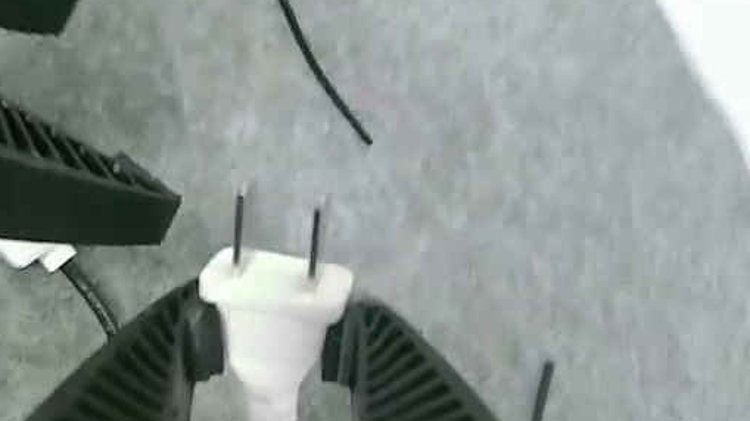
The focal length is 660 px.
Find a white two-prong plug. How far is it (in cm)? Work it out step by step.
Position in the image: (277, 302)
Edge pixels: (203, 300), (321, 346)
Span in pixels = sqrt((321 - 203)**2 + (346 - 300)**2) = 127 px
True span ~ 2.1 cm
Depth = focal length * true span / span in pixels = 660 * 2.1 / 127 = 10.9 cm
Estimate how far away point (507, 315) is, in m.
0.342
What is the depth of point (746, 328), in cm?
42.6
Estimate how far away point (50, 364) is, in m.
0.246
